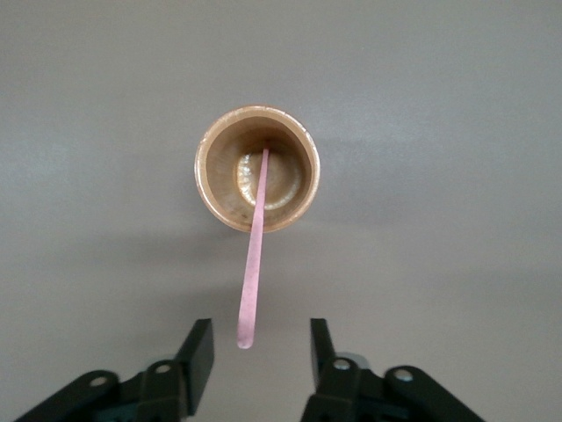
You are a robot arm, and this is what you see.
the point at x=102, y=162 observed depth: 35.0 centimeters
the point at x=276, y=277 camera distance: 35.4 centimeters
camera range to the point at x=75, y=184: 35.2 centimeters
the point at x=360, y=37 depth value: 33.5 centimeters
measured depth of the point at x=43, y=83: 34.5 centimeters
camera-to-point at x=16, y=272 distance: 36.0 centimeters
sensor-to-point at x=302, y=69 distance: 33.8 centimeters
